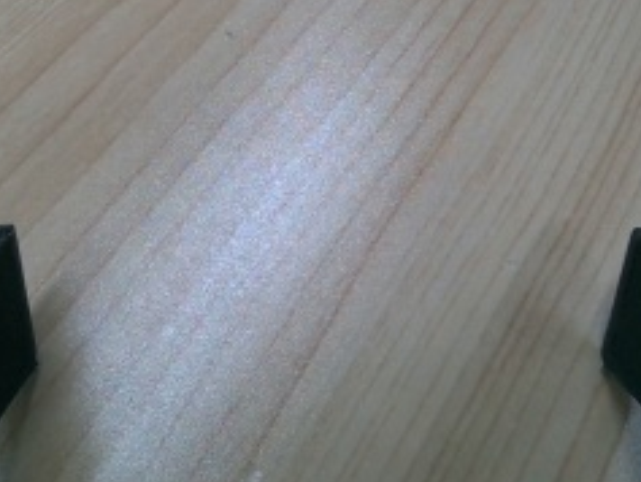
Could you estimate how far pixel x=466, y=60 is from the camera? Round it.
0.12 m.
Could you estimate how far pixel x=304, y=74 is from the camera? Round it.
0.12 m.
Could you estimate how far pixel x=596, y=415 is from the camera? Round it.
0.10 m.
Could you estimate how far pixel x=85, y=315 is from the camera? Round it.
0.09 m.
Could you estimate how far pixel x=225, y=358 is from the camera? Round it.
0.09 m.
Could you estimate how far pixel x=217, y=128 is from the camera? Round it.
0.11 m.
